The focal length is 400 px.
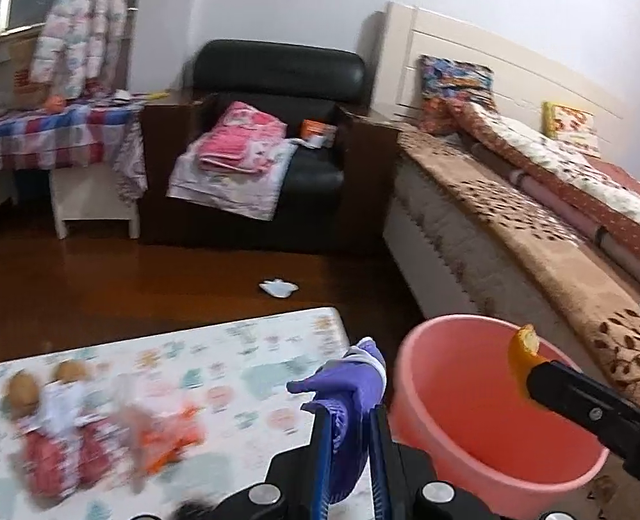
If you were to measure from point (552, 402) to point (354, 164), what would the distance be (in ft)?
4.19

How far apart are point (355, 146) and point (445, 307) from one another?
0.65m

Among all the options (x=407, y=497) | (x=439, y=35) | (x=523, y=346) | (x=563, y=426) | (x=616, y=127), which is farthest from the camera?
(x=616, y=127)

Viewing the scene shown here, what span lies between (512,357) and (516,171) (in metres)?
1.13

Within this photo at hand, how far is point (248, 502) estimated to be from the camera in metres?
0.07

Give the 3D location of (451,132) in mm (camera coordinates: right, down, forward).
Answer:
(546, -560, 1574)

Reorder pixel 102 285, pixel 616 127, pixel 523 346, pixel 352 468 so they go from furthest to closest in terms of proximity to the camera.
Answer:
1. pixel 616 127
2. pixel 102 285
3. pixel 523 346
4. pixel 352 468

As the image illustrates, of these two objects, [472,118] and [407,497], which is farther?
[472,118]

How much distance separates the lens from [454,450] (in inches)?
9.61

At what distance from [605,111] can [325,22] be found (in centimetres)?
175.4

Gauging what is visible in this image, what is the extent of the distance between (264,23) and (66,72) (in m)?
0.95

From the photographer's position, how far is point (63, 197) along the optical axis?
134.3 cm

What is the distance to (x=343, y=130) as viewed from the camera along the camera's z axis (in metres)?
1.43

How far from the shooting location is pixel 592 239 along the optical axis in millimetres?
783

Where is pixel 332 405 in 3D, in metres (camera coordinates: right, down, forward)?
(0.003, 0.044, 0.116)

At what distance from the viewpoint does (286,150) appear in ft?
4.62

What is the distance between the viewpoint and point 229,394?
12.36 inches

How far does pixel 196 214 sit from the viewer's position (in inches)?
54.55

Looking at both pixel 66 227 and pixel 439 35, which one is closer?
pixel 66 227

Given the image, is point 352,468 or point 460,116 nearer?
point 352,468

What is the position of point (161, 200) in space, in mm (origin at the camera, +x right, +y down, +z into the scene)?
(-576, -228, 1353)

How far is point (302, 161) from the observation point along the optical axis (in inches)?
54.96

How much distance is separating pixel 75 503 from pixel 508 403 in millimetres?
454
